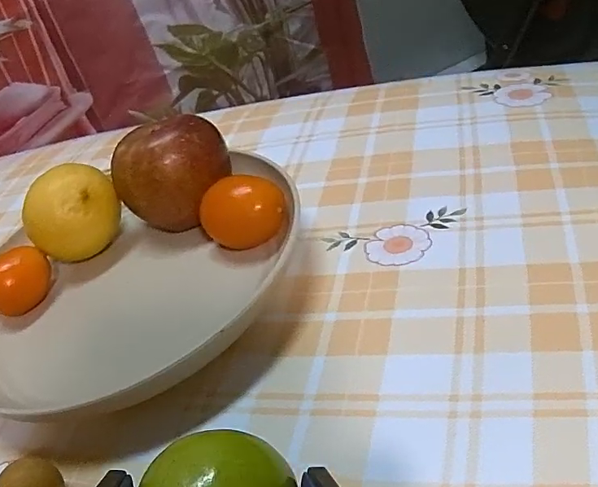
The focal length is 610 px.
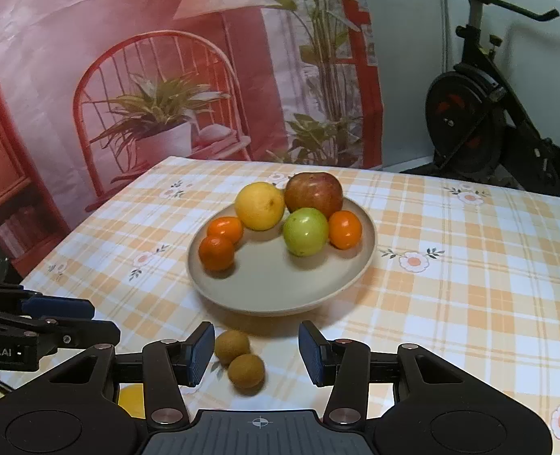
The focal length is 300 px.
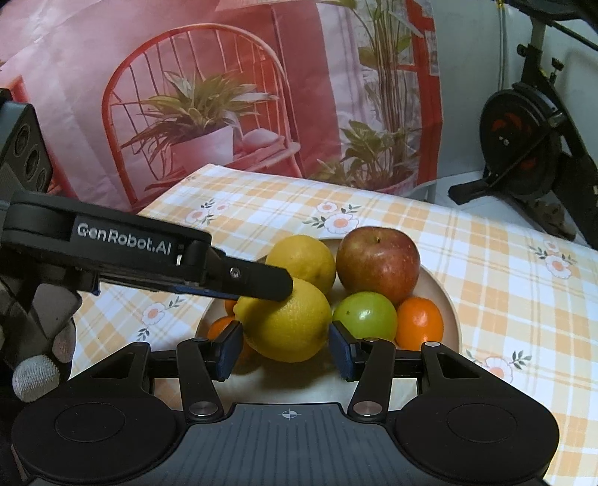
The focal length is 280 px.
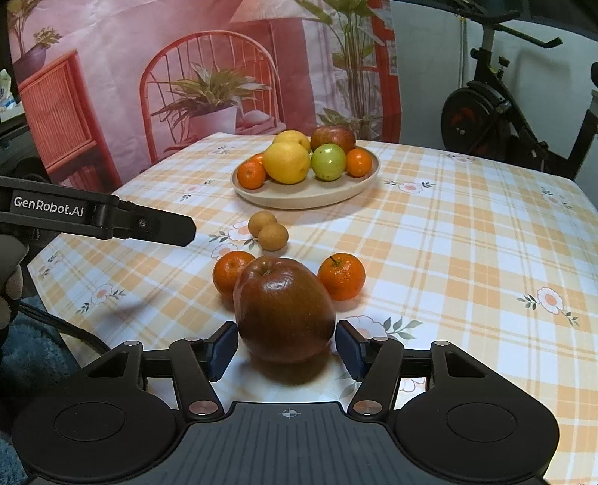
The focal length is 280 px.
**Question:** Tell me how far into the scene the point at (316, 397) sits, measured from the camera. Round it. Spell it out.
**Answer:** fifteen centimetres

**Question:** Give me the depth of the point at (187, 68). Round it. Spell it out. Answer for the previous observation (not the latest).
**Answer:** forty-four centimetres

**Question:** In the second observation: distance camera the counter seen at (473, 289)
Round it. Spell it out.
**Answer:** twenty-four centimetres

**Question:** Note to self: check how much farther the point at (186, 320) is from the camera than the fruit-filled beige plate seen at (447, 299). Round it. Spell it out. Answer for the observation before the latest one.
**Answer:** eight centimetres

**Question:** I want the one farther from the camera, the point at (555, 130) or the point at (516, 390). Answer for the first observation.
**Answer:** the point at (555, 130)

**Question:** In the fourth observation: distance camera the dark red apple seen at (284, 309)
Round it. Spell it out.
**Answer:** thirteen centimetres

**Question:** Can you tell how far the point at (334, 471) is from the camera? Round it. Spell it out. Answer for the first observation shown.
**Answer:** twenty centimetres

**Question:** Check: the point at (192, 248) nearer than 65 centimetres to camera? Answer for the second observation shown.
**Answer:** yes

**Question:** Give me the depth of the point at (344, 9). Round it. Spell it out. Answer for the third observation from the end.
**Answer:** seventy-three centimetres

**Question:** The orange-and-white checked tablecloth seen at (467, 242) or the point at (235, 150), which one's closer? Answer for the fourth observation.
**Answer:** the orange-and-white checked tablecloth seen at (467, 242)

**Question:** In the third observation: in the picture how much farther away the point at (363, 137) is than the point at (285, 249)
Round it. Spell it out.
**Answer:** forty-seven centimetres

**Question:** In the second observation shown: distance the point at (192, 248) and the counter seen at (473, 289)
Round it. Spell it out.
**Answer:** twenty-nine centimetres

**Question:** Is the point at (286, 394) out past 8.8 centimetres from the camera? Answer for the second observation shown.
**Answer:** yes

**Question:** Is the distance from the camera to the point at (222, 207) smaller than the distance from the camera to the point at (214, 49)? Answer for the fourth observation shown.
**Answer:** yes

